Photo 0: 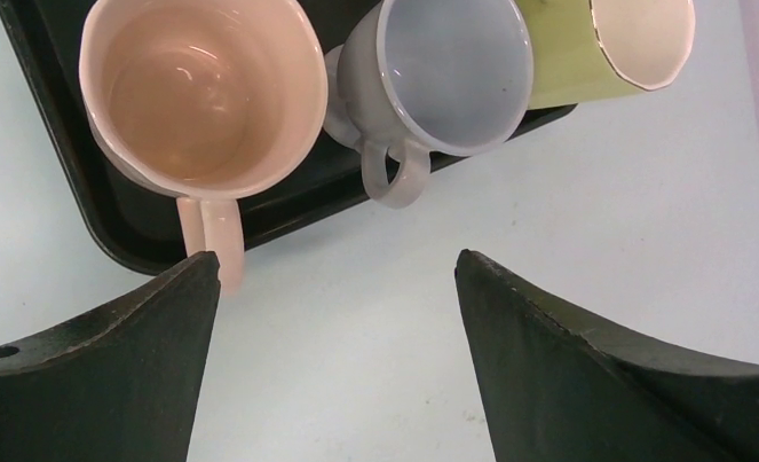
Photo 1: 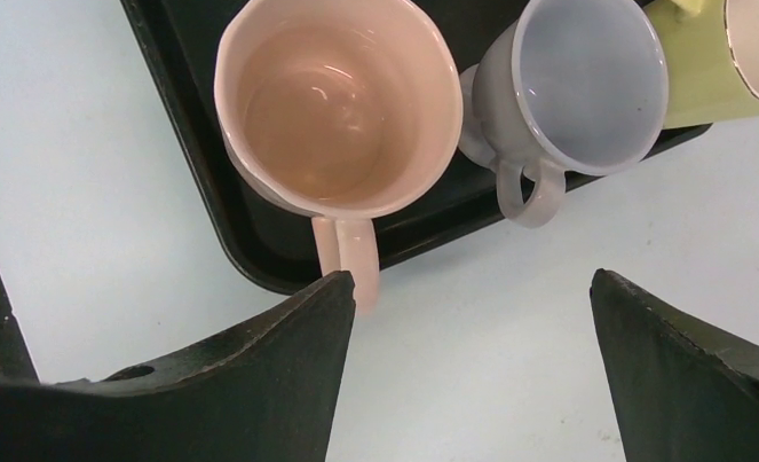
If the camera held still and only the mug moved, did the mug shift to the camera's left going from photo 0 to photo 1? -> no
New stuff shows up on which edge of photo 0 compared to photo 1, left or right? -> right
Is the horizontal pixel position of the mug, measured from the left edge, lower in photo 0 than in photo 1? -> yes
